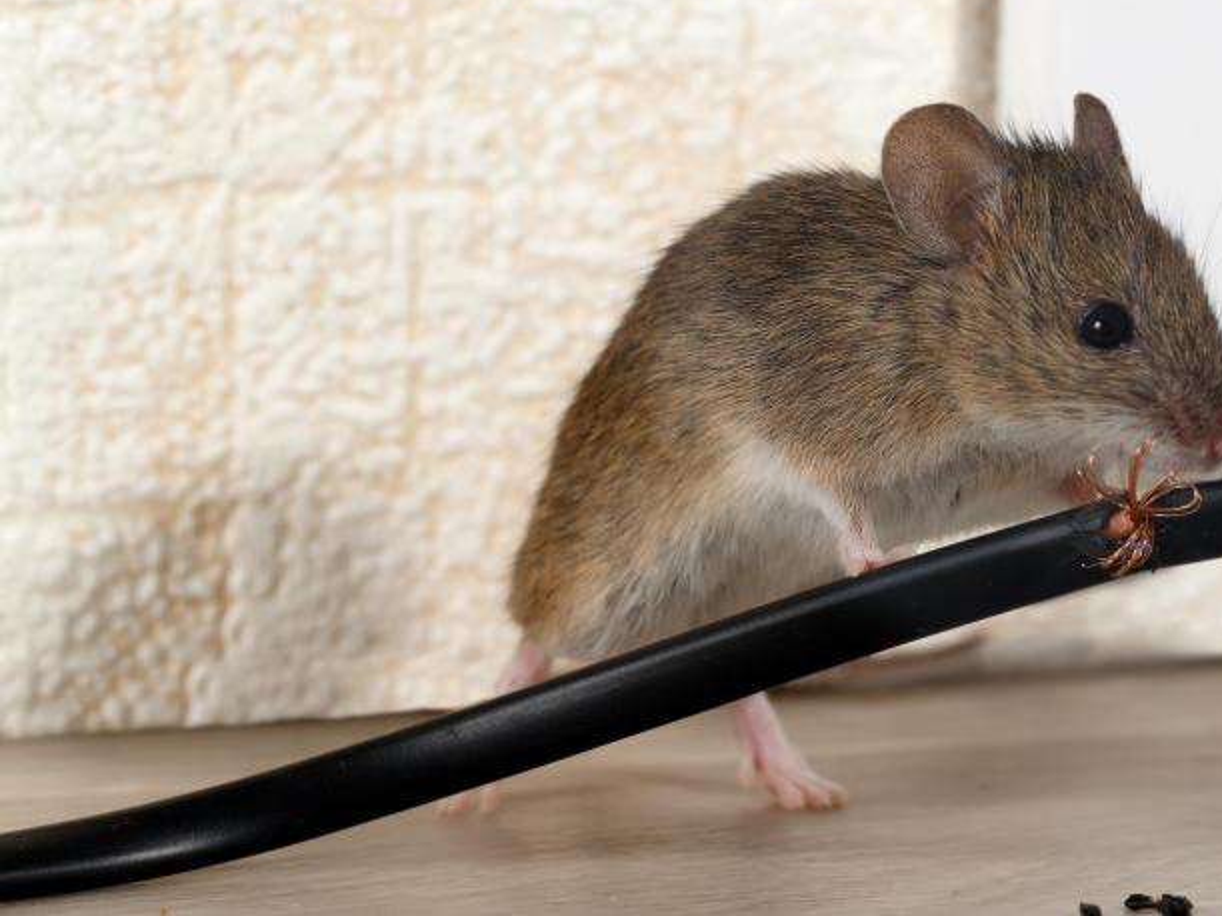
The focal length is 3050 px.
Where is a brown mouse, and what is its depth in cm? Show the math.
Pixel: (867, 389)
Opposite edges: (513, 593), (1161, 227)
Size in pixels = sqrt((1161 - 513)**2 + (593 - 227)**2) = 744 px
Real size ~ 6.3 cm
Depth = focal length * real size / size in pixels = 3050 * 6.3 / 744 = 25.8 cm
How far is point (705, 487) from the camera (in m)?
0.257
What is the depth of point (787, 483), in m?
0.257
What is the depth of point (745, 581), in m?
0.266
